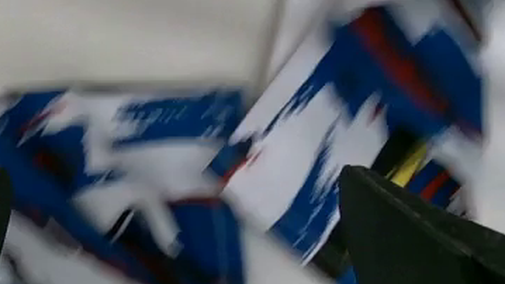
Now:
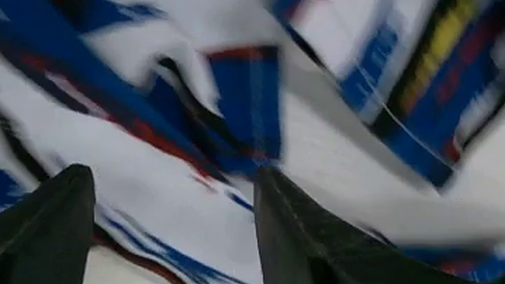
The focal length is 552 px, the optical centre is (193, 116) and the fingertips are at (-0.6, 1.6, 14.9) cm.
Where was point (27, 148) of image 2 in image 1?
[27, 276]
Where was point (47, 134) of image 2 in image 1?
[37, 267]
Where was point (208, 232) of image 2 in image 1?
out of view
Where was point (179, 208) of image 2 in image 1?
out of view
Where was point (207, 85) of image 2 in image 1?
[168, 229]
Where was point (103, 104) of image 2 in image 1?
[84, 244]
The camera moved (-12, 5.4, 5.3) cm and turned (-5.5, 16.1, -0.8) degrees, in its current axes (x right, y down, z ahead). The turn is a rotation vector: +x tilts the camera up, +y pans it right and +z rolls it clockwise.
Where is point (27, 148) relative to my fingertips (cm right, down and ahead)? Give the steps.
Match in image 1: (27, 276)
Lens distortion: small
Without the rotation = (27, 276) rotated by (5.5, -16.1, 0.8) degrees = (-159, 234)
Parallax in x = -159 - 27 = -186 px
Pixels from centre = -159 - 193 = -352 px
Depth = (focal length * move right - pixels from centre * move ahead) / parallax = (552 * (-12) - (-352) * 5.3) / (-186) = (-6624 - (-1865.6)) / (-186) = -4758.4 / (-186) = 25.6 cm
Right of the camera = (x - centre x) * depth / focal length = (27 - 193) * 25.6 / 552 = -7.7 cm
Down from the camera = (y - centre y) * depth / focal length = (148 - 116) * 25.6 / 552 = 1.5 cm
Offset = (right, down, depth) - fingertips = (-7.7, 1.5, 25.6) - (-0.6, 1.6, 14.9) = (-7.1, -0.1, 10.7) cm
Between the fingers? no
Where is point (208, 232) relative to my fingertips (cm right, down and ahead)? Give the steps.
Match in image 1: out of view, so can't triangulate
Depth: about 27.3 cm
Right of the camera = (x - centre x) * depth / focal length = (208 - 193) * 27.3 / 552 = 0.7 cm
Down from the camera = (y - centre y) * depth / focal length = (232 - 116) * 27.3 / 552 = 5.7 cm
Offset = (right, down, depth) - fingertips = (0.7, 5.7, 27.3) - (-0.6, 1.6, 14.9) = (1.3, 4.1, 12.4) cm
Between the fingers? no
